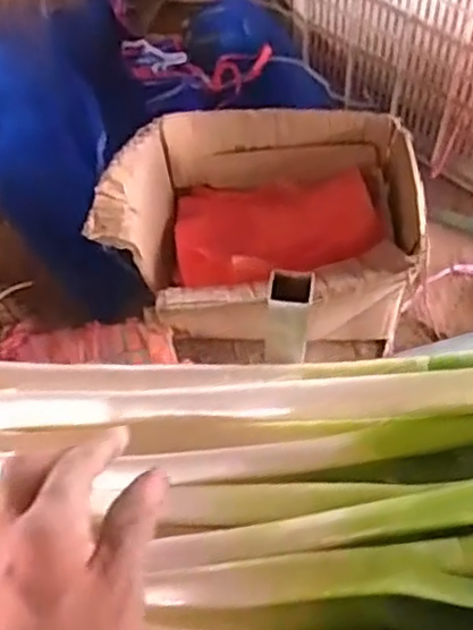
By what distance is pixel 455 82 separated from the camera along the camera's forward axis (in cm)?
109.4

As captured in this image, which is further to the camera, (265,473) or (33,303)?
(33,303)

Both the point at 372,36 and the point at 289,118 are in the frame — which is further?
the point at 372,36

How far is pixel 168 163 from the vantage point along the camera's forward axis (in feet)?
3.377

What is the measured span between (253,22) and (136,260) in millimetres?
640

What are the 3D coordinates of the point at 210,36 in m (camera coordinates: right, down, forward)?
(-0.038, -0.468, 1.366)

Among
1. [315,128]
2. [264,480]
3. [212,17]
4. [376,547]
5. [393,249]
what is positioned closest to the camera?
[376,547]

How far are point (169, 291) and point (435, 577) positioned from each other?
589mm

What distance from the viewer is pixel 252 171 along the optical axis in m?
1.032

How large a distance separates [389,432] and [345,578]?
0.334ft

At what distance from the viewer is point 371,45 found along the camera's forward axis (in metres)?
1.178

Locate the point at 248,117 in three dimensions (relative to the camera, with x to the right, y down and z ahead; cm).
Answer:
(2.0, -24.6, 99.5)

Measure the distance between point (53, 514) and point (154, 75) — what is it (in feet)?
3.381

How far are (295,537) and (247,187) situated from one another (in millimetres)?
738

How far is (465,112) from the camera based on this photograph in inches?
43.89

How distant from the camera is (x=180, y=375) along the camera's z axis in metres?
0.492

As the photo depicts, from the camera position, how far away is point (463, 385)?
40.6 cm

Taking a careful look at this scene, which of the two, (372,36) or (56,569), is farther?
(372,36)

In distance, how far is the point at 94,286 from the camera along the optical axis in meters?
1.044

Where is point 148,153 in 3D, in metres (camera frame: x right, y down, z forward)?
(-0.106, -0.194, 0.971)

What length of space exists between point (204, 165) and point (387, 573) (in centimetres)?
77.2

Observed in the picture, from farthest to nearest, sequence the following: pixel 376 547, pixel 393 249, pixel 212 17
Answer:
pixel 212 17 > pixel 393 249 > pixel 376 547

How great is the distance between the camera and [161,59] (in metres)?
1.250
